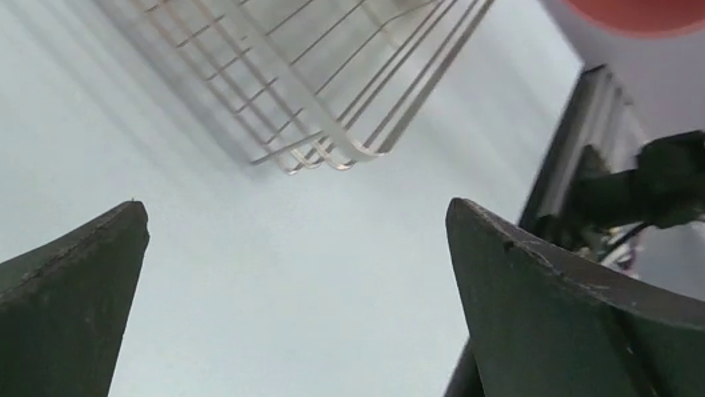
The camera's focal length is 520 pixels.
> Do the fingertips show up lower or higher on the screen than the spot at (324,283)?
higher
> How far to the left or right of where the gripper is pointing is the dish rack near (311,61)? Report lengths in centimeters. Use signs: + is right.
+1.1
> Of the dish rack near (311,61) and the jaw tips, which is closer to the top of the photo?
the dish rack near (311,61)
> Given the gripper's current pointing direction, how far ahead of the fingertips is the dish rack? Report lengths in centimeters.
26.6
